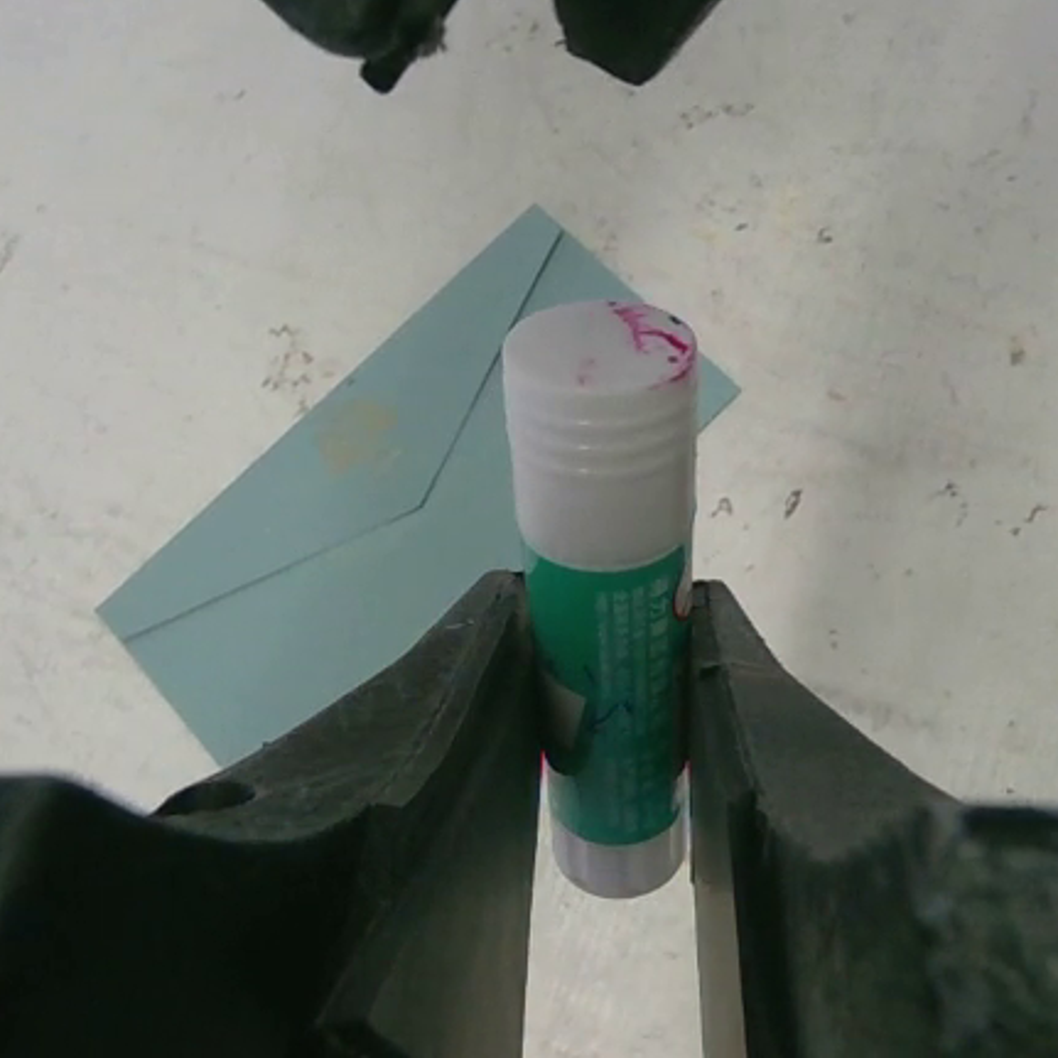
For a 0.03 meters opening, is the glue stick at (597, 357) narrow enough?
Yes

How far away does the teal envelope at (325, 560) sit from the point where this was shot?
37.9 centimeters

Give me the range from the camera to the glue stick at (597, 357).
10.3 centimeters

